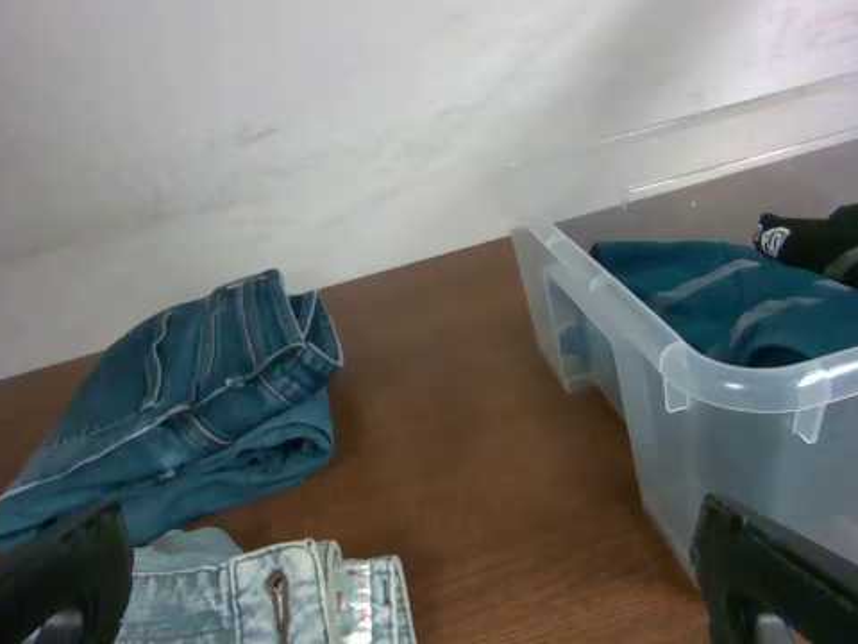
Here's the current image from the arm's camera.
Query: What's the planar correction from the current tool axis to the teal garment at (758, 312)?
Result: right 166 mm, down 46 mm
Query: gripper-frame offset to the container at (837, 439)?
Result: right 135 mm, down 41 mm, forward 78 mm
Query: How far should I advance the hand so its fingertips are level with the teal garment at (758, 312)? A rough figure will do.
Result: 183 mm
